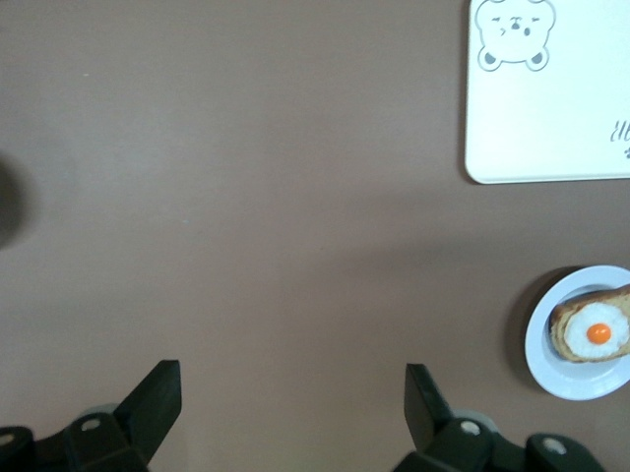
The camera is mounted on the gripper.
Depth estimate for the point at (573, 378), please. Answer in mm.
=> Depth: 603 mm.
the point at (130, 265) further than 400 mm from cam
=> Yes
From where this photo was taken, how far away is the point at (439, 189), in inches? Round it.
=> Roughly 22 in from the viewpoint.
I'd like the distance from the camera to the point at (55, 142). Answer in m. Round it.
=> The camera is 0.48 m from the point at (55, 142).
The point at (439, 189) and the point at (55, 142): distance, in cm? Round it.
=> approx 52 cm
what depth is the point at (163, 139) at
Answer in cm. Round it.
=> 50 cm from the camera.
